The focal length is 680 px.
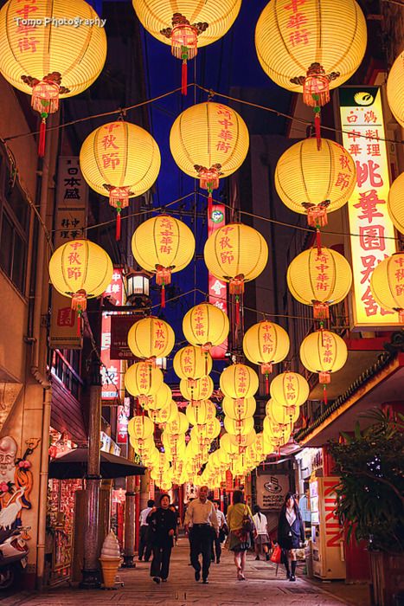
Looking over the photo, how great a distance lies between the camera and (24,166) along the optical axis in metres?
13.3

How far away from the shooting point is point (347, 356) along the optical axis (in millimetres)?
13352

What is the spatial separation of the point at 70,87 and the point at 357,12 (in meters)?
2.81

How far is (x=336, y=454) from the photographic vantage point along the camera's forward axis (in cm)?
872

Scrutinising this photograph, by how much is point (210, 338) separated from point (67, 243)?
360cm

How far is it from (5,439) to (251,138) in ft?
83.0

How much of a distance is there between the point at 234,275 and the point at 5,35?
16.8 feet

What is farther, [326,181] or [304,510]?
[304,510]

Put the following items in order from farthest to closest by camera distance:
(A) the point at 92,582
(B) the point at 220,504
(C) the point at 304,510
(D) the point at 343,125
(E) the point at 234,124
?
(B) the point at 220,504 > (C) the point at 304,510 > (A) the point at 92,582 > (D) the point at 343,125 > (E) the point at 234,124

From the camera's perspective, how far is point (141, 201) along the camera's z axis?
1747 inches

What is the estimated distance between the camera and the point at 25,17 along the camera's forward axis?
621cm

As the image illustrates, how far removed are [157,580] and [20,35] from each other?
12460mm

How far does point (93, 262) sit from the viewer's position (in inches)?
412

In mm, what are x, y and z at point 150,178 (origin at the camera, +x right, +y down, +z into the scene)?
(-625, -1520, 8320)

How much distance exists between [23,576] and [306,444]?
1135 centimetres

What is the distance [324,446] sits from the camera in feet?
68.4

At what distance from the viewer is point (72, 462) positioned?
1519 cm

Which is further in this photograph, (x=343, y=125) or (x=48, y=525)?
(x=48, y=525)

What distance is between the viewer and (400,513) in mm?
8523

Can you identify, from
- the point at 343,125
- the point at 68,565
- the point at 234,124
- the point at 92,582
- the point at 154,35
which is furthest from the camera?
the point at 68,565

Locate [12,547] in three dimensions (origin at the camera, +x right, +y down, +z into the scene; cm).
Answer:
(-334, 431, 1199)

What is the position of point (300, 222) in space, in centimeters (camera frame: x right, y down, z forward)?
(374, -307, 2580)

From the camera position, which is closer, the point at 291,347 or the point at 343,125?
the point at 343,125
